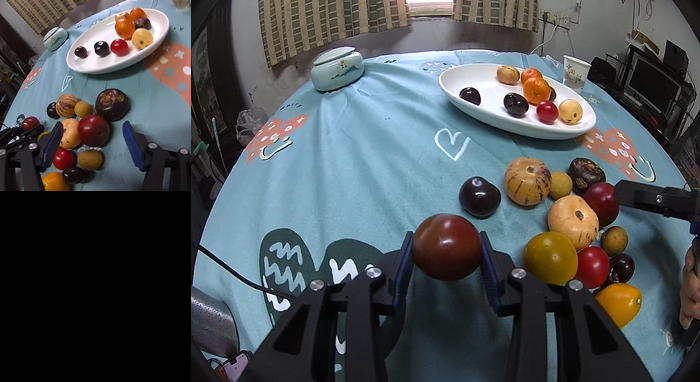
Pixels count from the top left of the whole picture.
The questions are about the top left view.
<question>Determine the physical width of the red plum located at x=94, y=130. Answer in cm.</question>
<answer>My estimate is 3.7 centimetres.</answer>
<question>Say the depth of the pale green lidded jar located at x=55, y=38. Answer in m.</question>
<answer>Its depth is about 0.484 metres.</answer>
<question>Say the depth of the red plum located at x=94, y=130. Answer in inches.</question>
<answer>I'd say 4.8 inches.</answer>
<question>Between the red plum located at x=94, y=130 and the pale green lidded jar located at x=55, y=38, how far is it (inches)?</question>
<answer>About 20.0 inches, straight-line.</answer>
